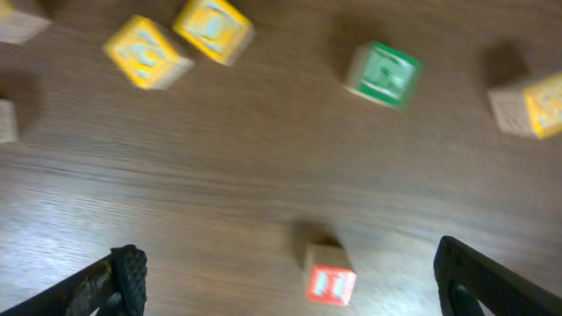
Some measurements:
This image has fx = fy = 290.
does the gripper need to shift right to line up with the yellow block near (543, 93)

yes

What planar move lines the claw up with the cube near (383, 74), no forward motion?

2.5 inches right, then 1.7 inches up

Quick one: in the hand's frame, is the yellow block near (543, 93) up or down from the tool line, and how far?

1.2 inches up

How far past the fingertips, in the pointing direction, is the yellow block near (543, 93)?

4.1 inches

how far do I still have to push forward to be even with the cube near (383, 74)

4.2 inches

